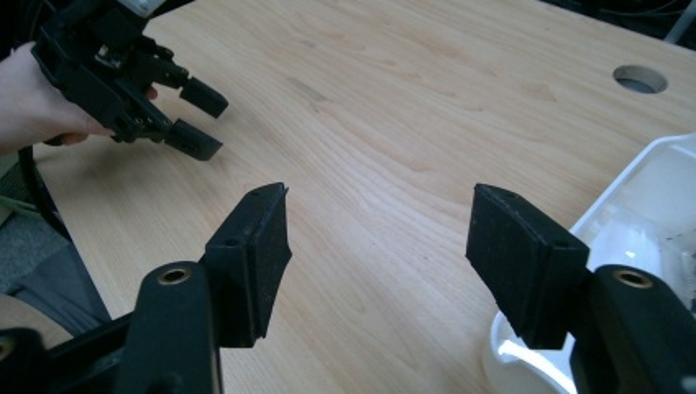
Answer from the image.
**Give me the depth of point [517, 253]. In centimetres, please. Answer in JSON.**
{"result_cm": 7.9}

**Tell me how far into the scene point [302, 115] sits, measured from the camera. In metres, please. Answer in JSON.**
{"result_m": 0.367}

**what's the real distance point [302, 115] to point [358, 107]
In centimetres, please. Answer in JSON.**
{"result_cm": 5.8}

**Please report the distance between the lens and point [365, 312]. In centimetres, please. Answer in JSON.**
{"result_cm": 24.3}

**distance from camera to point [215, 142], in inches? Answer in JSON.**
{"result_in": 11.5}

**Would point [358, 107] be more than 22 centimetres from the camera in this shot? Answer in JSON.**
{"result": true}

